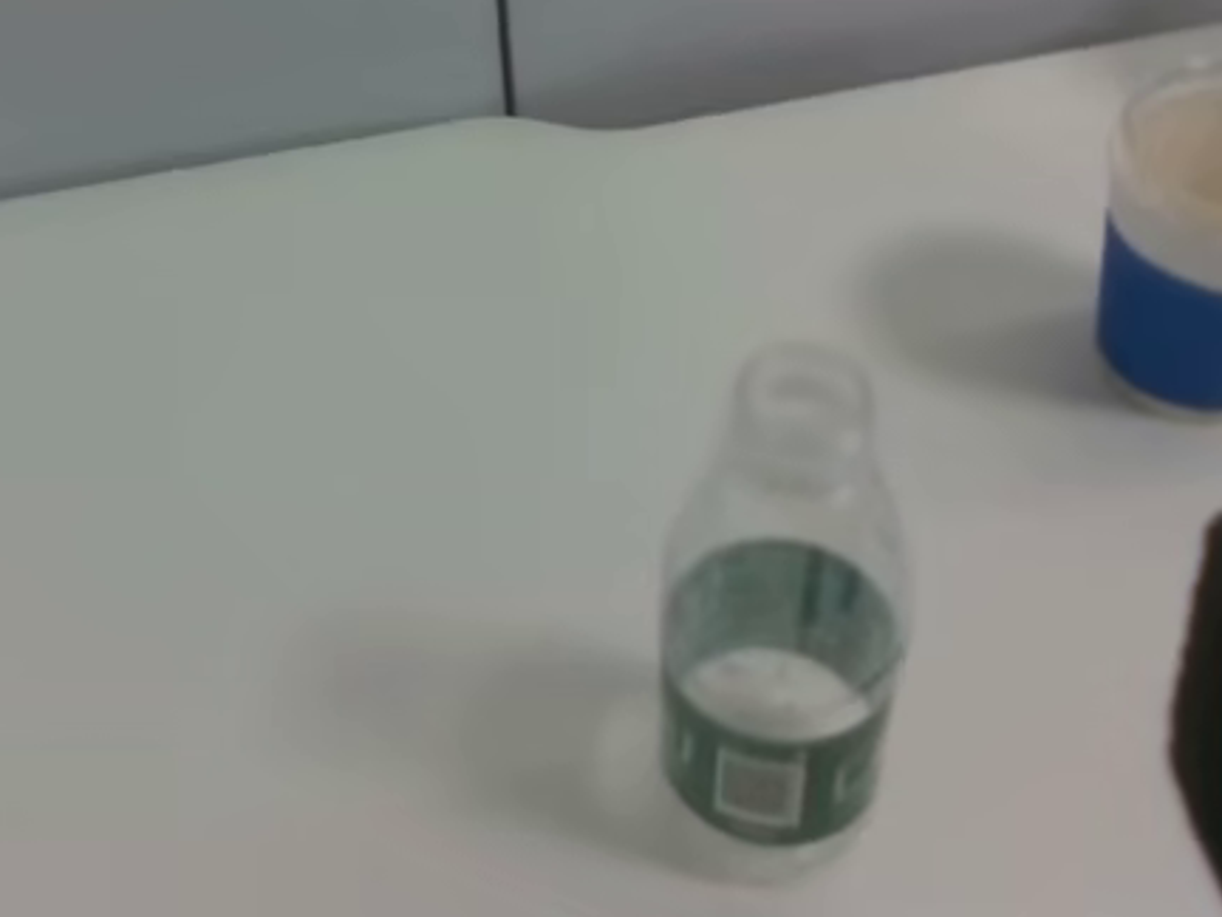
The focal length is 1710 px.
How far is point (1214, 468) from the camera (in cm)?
54.5
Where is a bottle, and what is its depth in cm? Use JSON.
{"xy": [790, 578], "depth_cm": 39.0}
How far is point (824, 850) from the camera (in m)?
0.456
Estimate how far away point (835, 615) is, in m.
0.393
